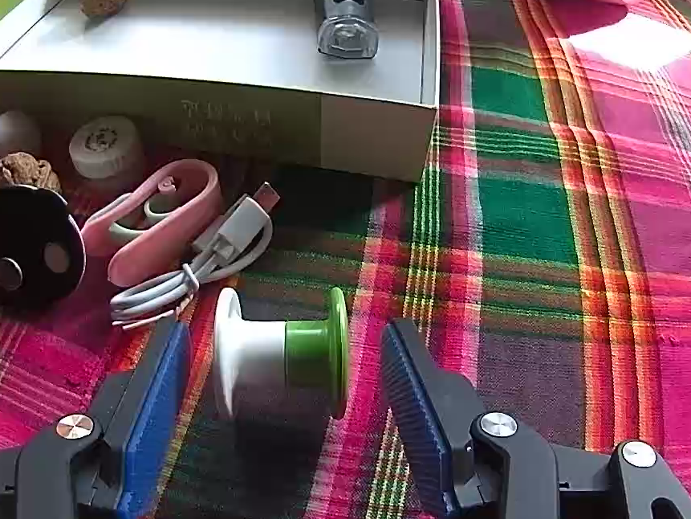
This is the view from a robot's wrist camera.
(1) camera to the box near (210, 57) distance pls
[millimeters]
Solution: Seen from the camera, the box near (210, 57) lies at a depth of 231 millimeters.
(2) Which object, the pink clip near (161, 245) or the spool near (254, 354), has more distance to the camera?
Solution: Between the spool near (254, 354) and the pink clip near (161, 245), the one that lies farther from the camera is the pink clip.
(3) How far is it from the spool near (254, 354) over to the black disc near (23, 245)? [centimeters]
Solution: A straight line from the spool near (254, 354) to the black disc near (23, 245) would be 8.3 centimeters long.
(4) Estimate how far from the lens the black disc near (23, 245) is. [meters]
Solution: From the viewpoint of this photo, the black disc near (23, 245) is 0.140 meters away.
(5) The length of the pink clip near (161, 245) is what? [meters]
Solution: At its longest, the pink clip near (161, 245) measures roughly 0.043 meters.
